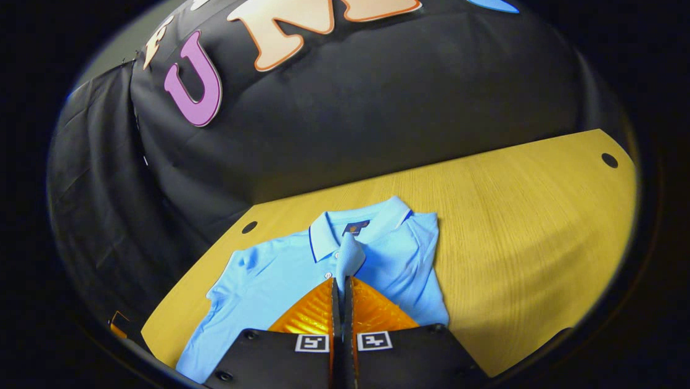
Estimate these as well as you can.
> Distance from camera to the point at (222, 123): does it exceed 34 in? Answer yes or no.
no
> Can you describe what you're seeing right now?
I see my gripper holding part of a light blue polo shirt on a wooden table, with a black cloth and large colorful letters behind it.
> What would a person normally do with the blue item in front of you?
Wear it on the upper body.
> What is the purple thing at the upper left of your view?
It is a purple letter U on the black cloth.
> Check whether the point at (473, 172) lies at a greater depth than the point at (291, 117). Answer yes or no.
no
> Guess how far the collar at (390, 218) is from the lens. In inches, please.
11 in, roughly.
